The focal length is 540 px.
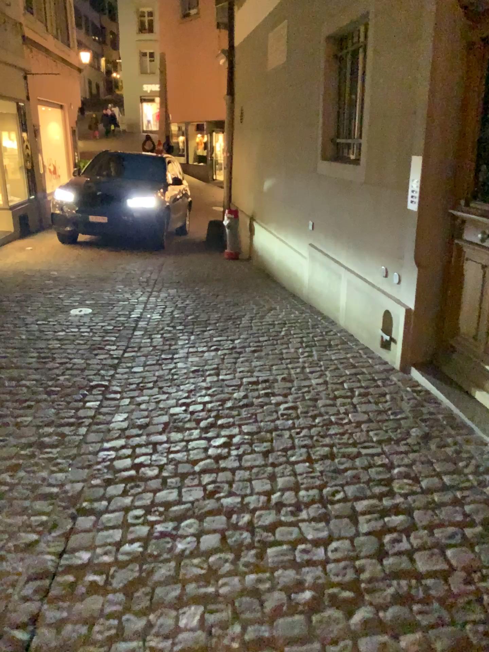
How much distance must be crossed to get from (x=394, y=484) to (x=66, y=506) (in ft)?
4.48

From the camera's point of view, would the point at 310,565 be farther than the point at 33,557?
No

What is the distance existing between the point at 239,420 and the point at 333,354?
115 centimetres

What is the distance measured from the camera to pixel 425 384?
3.14m

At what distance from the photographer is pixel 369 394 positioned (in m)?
3.09

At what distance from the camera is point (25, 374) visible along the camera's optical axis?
362cm

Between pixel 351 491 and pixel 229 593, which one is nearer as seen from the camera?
pixel 229 593

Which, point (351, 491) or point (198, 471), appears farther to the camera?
point (198, 471)

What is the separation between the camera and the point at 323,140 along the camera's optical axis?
4867mm

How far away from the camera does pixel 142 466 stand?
2502 mm

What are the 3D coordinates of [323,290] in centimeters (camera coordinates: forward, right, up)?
(486, 72, 26)

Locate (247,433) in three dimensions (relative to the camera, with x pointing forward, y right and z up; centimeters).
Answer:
(274, 2, -58)

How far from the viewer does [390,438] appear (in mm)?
2592

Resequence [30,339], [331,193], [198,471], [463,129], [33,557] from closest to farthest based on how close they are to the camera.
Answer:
1. [33,557]
2. [198,471]
3. [463,129]
4. [30,339]
5. [331,193]

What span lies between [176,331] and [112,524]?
98.6 inches

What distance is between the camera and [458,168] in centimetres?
295

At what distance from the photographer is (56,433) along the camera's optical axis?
2844mm

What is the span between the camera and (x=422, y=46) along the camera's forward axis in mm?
2854

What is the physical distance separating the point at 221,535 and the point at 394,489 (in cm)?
73

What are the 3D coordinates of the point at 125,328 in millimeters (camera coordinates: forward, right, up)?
(4602, -1017, -83)

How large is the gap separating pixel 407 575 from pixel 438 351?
6.01 feet

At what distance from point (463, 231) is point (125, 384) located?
2.23 m

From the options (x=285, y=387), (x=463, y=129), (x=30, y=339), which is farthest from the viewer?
(x=30, y=339)
